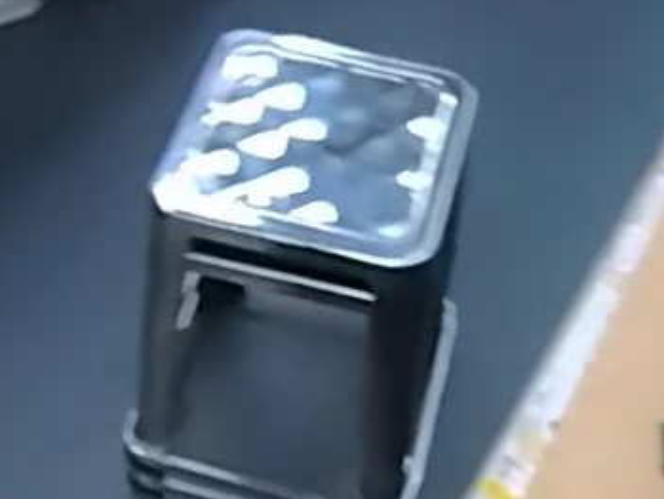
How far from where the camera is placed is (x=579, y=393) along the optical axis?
769mm

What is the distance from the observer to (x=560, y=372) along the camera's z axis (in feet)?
2.552

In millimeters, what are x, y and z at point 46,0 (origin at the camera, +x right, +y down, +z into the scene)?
(-501, -435, 2090)

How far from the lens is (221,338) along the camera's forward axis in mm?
1741

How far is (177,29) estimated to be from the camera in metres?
2.253

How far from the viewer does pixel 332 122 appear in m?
1.243

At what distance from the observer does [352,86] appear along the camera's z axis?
1259 mm

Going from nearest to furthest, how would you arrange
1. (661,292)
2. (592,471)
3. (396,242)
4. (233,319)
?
1. (592,471)
2. (661,292)
3. (396,242)
4. (233,319)

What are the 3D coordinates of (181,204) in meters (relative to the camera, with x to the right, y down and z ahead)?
(-0.148, -0.044, 1.172)

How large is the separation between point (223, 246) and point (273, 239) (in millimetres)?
51

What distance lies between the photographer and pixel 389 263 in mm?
1145

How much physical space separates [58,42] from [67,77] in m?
0.062

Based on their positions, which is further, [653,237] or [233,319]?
[233,319]

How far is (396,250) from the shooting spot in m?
1.137

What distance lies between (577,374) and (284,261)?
1.476 ft

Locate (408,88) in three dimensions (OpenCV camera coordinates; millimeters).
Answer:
(80, -170, 1268)

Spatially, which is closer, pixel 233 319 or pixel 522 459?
pixel 522 459

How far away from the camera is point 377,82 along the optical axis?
1.262 m

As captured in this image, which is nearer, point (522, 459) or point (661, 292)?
point (522, 459)

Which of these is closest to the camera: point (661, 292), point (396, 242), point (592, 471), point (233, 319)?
point (592, 471)

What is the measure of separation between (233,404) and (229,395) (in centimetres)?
1.5

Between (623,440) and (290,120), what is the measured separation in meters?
0.596

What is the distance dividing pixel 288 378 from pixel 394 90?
1.903 ft
